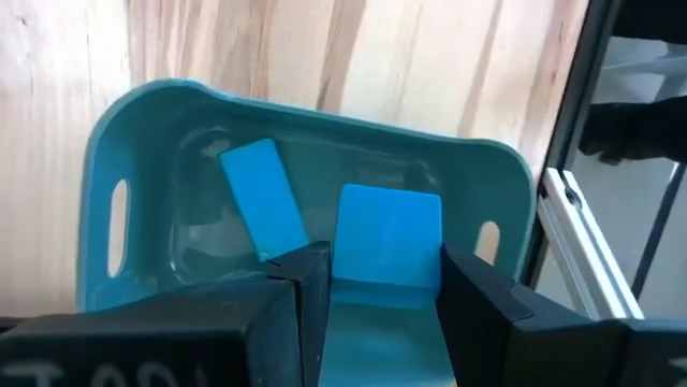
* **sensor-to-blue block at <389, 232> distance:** 95 millimetres
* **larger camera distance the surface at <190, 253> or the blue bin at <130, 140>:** The surface at <190, 253>
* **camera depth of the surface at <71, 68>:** 138 millimetres
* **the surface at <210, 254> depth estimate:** 164 millimetres
